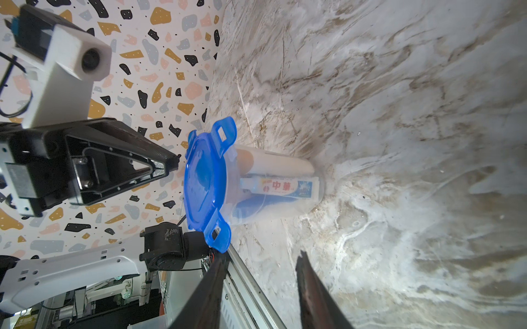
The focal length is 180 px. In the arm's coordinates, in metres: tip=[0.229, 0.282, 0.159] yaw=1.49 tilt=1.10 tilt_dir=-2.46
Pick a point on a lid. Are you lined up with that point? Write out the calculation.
Lid: pixel (205, 172)
Spot straight below the gripper: (381, 242)
Gap right in the image ≈ -0.069 m
Gap up in the image ≈ 0.057 m
Image right, in the arm's axes = (cos(yaw), sin(yaw)) = (cos(1.49), sin(1.49)) = (0.081, 0.997)
Image up, in the arm's axes = (-sin(yaw), cos(yaw)) = (-0.997, 0.081)
Move = gap right * image right + gap up * image up = -0.069 * (0.081, 0.997) + 0.057 * (-0.997, 0.081) = (-0.062, -0.064) m
Target = tip + move = (0.229, 0.282) + (-0.062, -0.064) = (0.167, 0.218) m
Length of the move = sqrt((-0.062)^2 + (-0.064)^2) = 0.089 m
Lined up (within 0.02 m)? 0.089 >= 0.02, so no
